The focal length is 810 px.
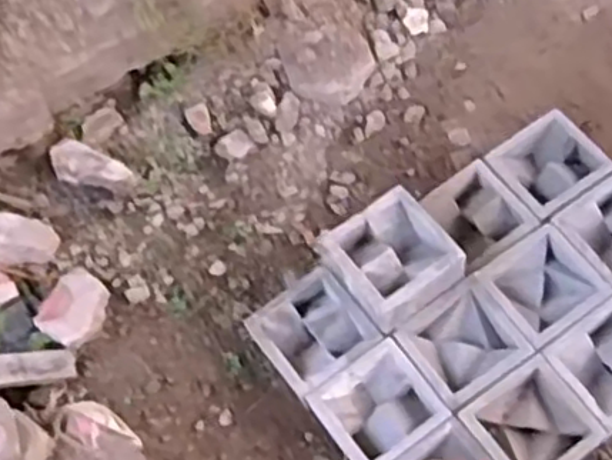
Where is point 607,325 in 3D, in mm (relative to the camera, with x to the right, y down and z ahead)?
(591, 185, 1536)

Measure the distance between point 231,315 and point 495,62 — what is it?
0.862 m

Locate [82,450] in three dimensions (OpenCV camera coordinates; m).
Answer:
(-0.430, 0.428, 1.587)

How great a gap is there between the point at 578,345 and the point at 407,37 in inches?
33.77

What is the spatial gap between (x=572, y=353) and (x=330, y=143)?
28.82 inches

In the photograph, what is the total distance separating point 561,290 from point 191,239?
2.613ft

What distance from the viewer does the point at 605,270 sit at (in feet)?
5.122

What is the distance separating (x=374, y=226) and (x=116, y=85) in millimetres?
712

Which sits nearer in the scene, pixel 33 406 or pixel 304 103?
pixel 33 406

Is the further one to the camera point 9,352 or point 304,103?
point 304,103

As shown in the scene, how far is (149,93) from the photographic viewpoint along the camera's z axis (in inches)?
75.76

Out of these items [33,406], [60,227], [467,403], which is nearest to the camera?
[467,403]

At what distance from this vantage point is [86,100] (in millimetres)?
1876

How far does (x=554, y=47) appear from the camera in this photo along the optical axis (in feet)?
6.395

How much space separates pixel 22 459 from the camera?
153.8cm

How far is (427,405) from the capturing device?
150.7 centimetres

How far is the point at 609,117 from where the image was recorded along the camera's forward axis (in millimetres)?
1859

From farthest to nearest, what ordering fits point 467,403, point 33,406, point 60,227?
1. point 60,227
2. point 33,406
3. point 467,403

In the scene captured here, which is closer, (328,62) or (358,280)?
(358,280)

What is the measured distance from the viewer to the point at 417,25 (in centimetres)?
198.6

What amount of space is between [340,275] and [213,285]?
12.14 inches

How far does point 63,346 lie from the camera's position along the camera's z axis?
1703 millimetres

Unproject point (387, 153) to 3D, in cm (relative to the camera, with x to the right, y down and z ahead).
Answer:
(18.9, -17.1, 187.8)
